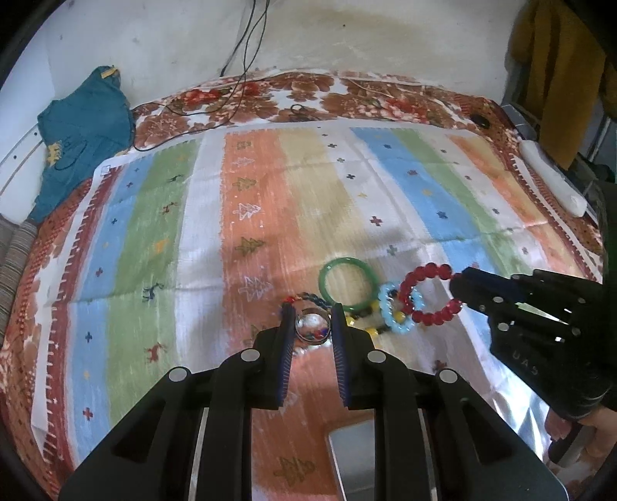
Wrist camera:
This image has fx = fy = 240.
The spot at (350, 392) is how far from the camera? roughly 0.06 m
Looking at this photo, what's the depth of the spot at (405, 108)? roughly 0.65 m
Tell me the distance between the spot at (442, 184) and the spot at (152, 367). roughly 0.60 m
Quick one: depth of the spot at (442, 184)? roughly 0.44 m
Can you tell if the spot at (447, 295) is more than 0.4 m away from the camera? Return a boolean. false
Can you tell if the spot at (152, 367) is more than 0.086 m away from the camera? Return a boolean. true
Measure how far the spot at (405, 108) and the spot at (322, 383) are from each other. roughly 0.82 m
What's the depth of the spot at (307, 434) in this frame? roughly 0.19 m
